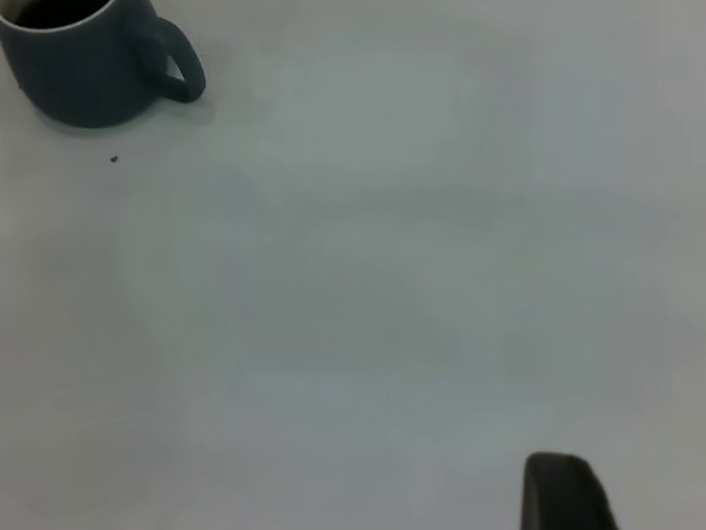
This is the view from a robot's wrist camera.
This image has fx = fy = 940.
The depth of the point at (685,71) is 0.54 m.
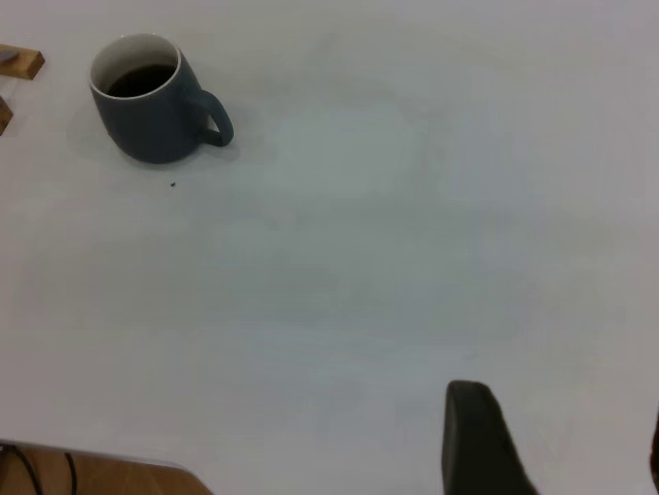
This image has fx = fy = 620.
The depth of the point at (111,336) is 0.46 m.
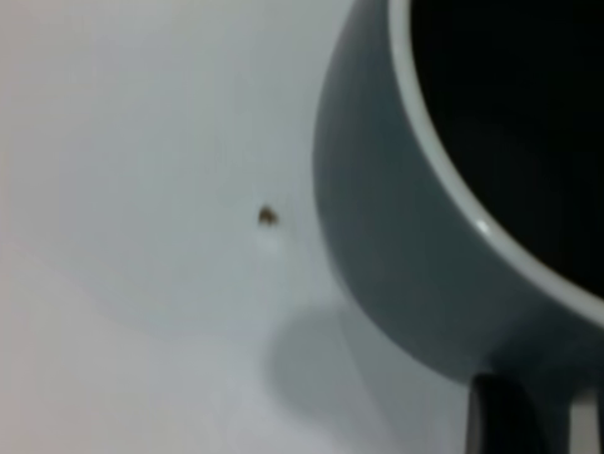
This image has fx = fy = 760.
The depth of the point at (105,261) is 0.20 m.
